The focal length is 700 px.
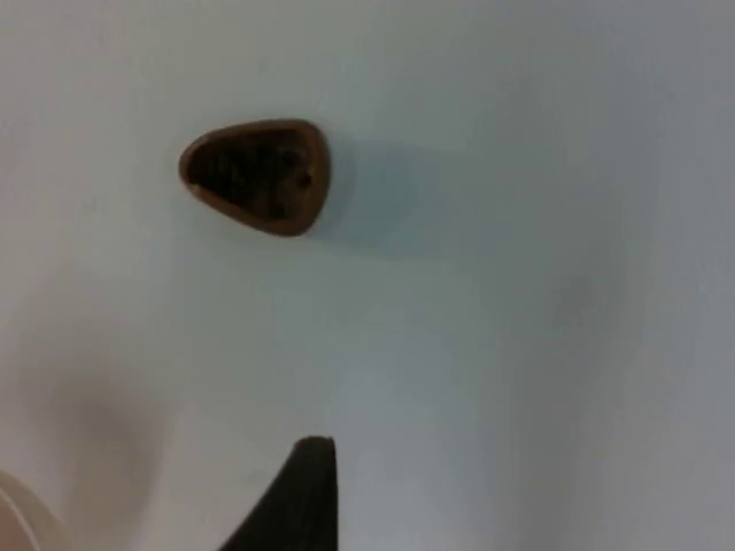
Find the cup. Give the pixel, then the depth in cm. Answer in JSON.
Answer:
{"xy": [258, 175], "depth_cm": 42.6}

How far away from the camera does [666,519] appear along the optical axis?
0.391m

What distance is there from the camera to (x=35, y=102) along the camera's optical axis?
1.526ft

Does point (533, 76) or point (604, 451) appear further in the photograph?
point (533, 76)

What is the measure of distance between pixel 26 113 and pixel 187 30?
0.119 metres

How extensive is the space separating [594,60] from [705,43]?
0.068 meters

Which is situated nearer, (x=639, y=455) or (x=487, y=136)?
(x=639, y=455)

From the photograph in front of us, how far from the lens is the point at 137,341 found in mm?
433

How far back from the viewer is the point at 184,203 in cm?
44.5

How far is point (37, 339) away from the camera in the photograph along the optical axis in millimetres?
438

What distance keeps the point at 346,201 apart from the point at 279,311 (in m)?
0.080

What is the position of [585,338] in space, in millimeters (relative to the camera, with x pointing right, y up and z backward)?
(128, -25, -411)

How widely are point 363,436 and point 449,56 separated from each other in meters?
0.244

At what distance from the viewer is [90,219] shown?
44.9cm

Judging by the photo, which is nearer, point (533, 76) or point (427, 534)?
point (427, 534)

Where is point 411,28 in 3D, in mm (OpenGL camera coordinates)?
(29, 172, -453)

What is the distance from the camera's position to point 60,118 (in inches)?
18.18

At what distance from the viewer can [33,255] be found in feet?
1.469
